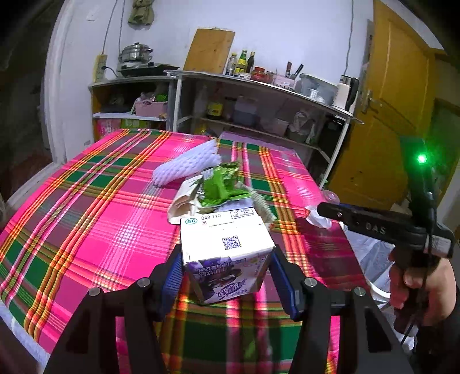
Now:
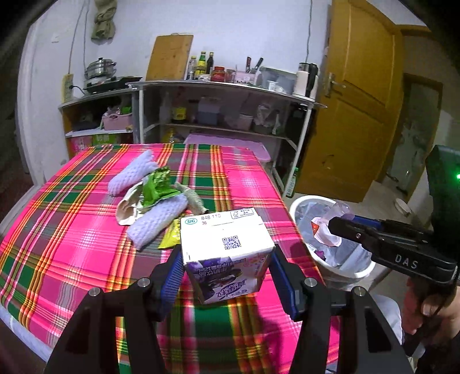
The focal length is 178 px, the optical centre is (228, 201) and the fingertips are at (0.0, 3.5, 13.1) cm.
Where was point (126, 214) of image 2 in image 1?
[178, 211]
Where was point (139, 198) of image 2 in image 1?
[196, 195]
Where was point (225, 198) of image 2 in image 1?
[285, 206]
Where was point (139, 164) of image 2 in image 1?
[201, 155]
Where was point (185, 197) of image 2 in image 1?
[251, 200]
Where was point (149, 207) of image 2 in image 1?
[213, 208]
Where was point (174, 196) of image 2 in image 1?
[243, 198]
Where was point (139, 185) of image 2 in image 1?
[198, 178]
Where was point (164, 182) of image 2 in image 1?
[230, 180]
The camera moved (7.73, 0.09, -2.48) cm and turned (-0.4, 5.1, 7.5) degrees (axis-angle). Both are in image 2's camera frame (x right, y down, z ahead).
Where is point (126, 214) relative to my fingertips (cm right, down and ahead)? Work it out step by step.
In image 1: (178, 211)
Lens distortion: too large to triangulate
Depth by eye ≈ 23.4 cm
Right of the camera ≈ -15.3 cm
Down from the camera ≈ 1.9 cm
Offset = (right, down, depth) - fingertips = (-15.3, 1.9, 23.4) - (0.0, 3.5, 13.1) = (-15.3, -1.6, 10.3) cm
If I closed now, would that point be between the fingertips? no
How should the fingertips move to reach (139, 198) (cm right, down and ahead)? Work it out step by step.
In image 1: (196, 195)
Lens distortion: too large to triangulate
Depth by eye ≈ 25.1 cm
Right of the camera ≈ -13.8 cm
Down from the camera ≈ -0.4 cm
Offset = (right, down, depth) - fingertips = (-13.8, -0.4, 25.1) - (0.0, 3.5, 13.1) = (-13.8, -3.9, 12.0) cm
If I closed now, would that point be between the fingertips? no
